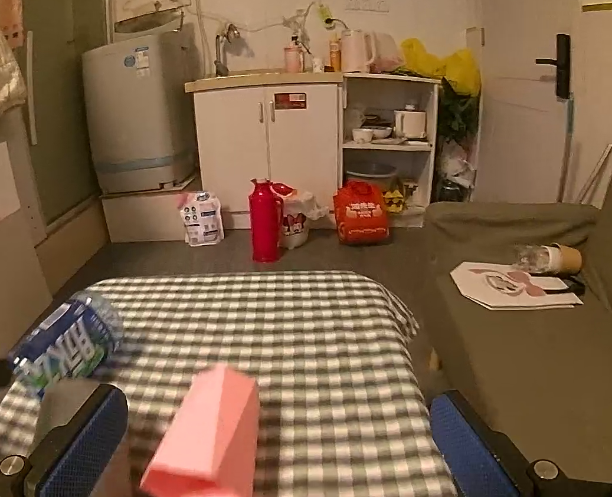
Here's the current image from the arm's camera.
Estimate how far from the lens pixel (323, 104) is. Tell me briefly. The range from the camera to pixel (323, 104) is 162.2cm.
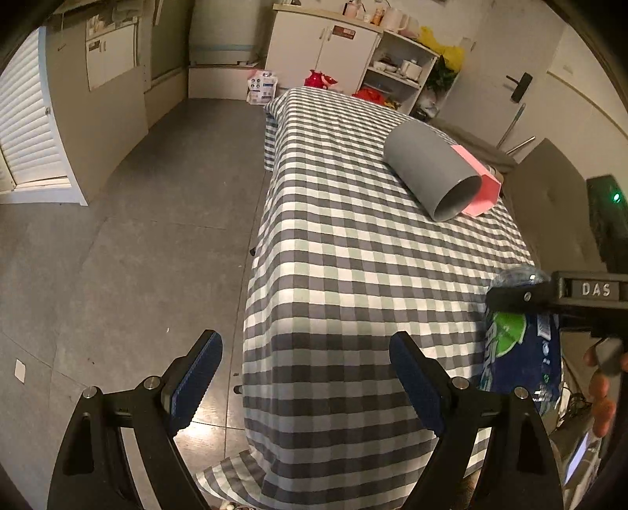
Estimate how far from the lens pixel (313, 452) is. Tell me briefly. The range from the camera to pixel (313, 452) is 10.0cm.
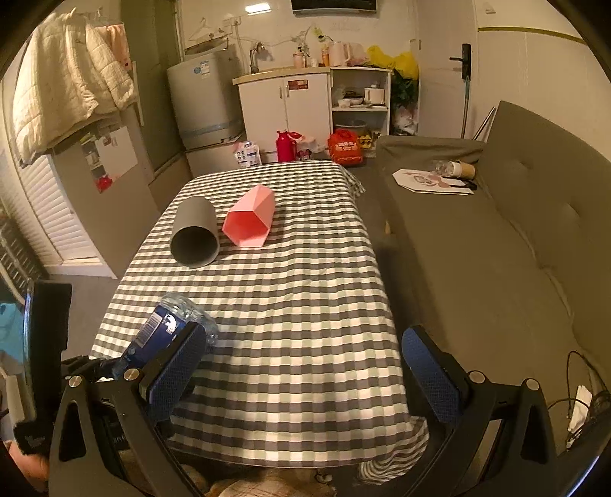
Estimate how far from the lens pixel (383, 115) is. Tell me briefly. The range from the camera to pixel (383, 115) is 169.5cm.
